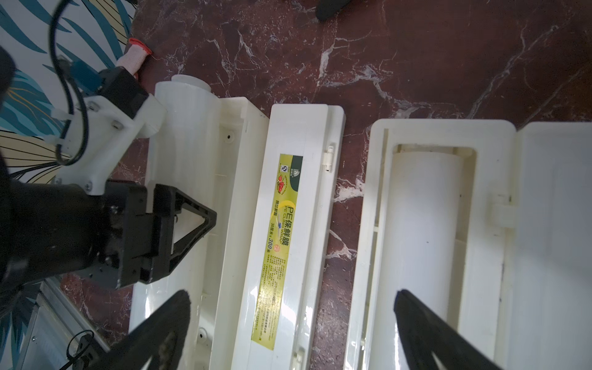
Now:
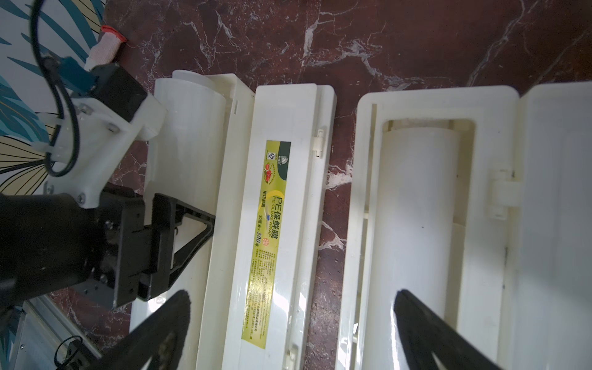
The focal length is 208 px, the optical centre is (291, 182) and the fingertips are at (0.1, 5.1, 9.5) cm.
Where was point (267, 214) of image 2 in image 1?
[279, 222]
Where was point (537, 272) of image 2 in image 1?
[531, 286]
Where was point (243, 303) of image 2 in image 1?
[253, 306]
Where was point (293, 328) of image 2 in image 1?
[300, 332]
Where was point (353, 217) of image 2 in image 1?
[363, 229]
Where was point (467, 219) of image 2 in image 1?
[468, 237]
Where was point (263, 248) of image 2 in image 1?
[274, 253]
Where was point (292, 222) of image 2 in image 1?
[302, 230]
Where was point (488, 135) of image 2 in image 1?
[488, 162]
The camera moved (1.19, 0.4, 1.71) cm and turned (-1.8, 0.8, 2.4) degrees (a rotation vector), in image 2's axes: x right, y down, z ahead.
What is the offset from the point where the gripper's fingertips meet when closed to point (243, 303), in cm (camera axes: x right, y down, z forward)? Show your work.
Same point in image 1: (253, 306)
Lens distortion: small
With the camera's turn undone = (253, 306) rotated by (1.8, -0.8, -2.4) degrees = (256, 299)
Shift in x = 256 - 243 = 13 px
Pixels from centre = 256 - 291 = -35 px
Depth = (focal length * move right - pixels from centre * move ahead) / shift = (208 * 1.19 - (-35) * 1.71) / 13 = (247.52 - (-59.85)) / 13 = 307.37 / 13 = 23.6 cm
Right of the camera ~ -5.5 cm
Down from the camera ~ 12.8 cm
From the fingertips = (right, down, depth) - fingertips = (-5.5, 12.8, 23.6) - (0.1, 5.1, 9.5) = (-5.6, 7.7, 14.1) cm
Between the fingers? no
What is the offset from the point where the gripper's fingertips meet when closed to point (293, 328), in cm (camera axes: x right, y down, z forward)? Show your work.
Same point in image 1: (300, 332)
Lens distortion: small
With the camera's turn undone = (300, 332) rotated by (1.8, -0.8, -2.4) degrees = (303, 322)
Shift in x = 303 - 293 = 10 px
Pixels from centre = 303 - 291 = 12 px
Depth = (focal length * move right - pixels from centre * move ahead) / shift = (208 * 1.19 - 12 * 1.71) / 10 = (247.52 - 20.52) / 10 = 227 / 10 = 22.7 cm
Right of the camera ~ 0.3 cm
Down from the camera ~ 14.9 cm
From the fingertips = (right, down, depth) - fingertips = (0.3, 14.9, 22.7) - (0.1, 5.1, 9.5) = (0.2, 9.8, 13.2) cm
Between the fingers? no
